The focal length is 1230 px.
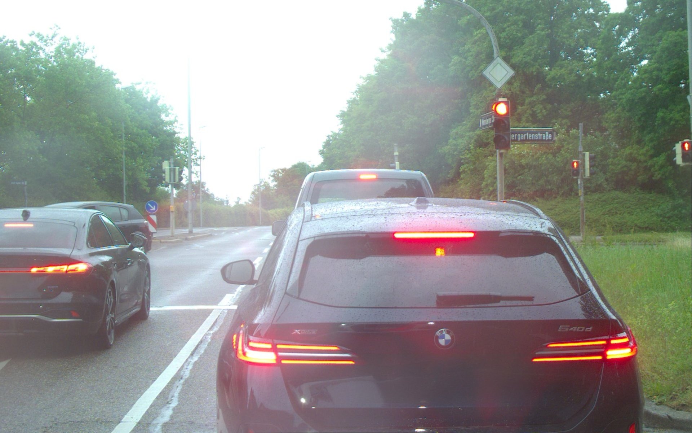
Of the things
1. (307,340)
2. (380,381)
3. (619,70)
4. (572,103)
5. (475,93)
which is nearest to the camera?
(380,381)

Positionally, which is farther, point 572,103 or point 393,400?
point 572,103

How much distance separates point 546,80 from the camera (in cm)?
6185

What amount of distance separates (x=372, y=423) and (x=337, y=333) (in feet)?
1.21

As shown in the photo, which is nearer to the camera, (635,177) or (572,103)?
(635,177)

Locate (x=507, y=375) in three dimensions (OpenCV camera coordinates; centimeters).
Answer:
(63, 63, 479)

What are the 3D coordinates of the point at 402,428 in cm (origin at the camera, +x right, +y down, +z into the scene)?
(23, 83, 478)

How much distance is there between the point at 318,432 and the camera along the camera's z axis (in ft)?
15.8

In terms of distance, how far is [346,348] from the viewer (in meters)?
4.84

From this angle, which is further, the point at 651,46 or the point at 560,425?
the point at 651,46

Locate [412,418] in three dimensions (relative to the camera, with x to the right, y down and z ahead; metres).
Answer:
(0.26, 0.79, 4.75)

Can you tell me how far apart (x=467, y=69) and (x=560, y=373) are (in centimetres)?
5895

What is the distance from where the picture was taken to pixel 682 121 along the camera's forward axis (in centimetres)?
4841

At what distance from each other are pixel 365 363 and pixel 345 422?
245 mm

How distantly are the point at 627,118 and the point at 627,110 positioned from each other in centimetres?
421

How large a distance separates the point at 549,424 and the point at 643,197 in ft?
151

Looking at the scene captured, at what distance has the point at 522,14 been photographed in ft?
200

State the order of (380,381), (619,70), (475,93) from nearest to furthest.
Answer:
(380,381), (619,70), (475,93)

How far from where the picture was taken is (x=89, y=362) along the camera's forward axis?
11.8 m

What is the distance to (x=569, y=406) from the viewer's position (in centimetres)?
483

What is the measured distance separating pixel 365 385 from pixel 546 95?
180 feet

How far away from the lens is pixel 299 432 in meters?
4.81

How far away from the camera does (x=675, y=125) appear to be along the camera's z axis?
48891mm
